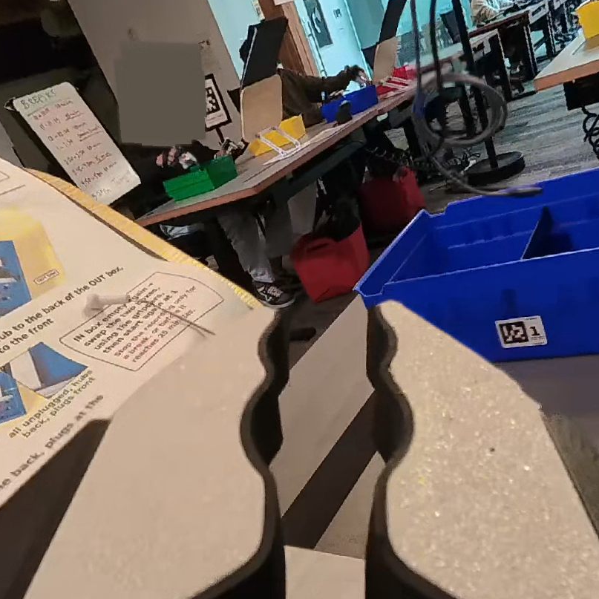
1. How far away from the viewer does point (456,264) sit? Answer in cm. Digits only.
72.9
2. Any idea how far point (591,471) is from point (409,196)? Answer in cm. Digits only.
365.3
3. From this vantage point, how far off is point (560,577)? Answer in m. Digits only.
0.064
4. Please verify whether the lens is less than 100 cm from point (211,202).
no
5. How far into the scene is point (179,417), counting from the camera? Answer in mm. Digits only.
92
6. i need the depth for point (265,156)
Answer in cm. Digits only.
310.6
